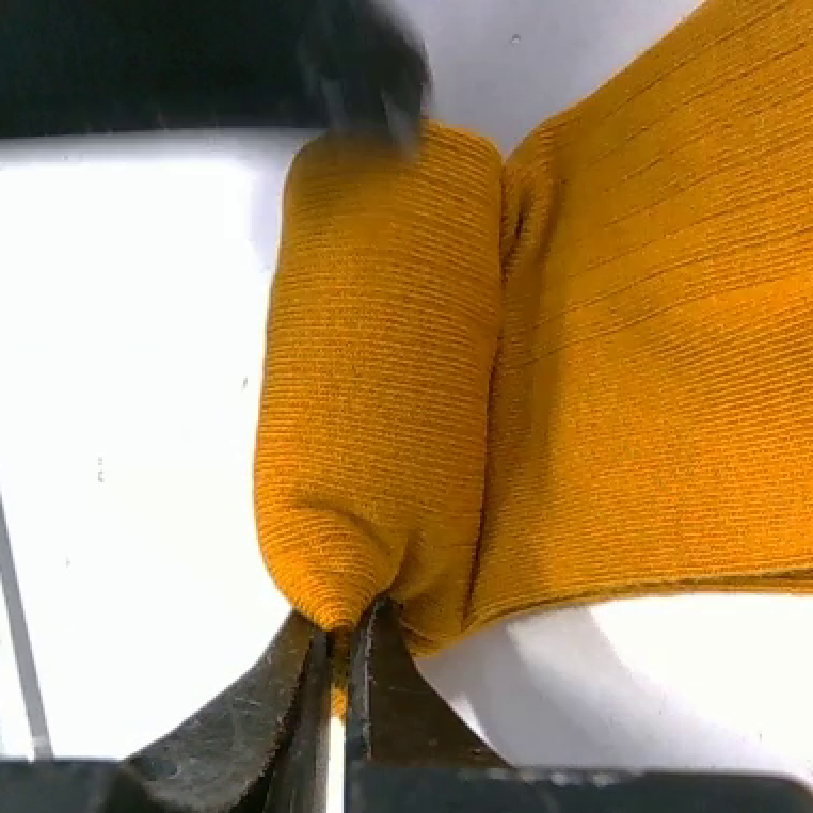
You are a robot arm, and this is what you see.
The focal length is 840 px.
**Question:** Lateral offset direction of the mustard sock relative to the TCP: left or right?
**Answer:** right

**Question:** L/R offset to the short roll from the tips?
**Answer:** 0.5 centimeters right

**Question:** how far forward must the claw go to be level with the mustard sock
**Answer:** 2.1 centimeters

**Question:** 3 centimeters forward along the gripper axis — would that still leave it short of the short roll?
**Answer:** no

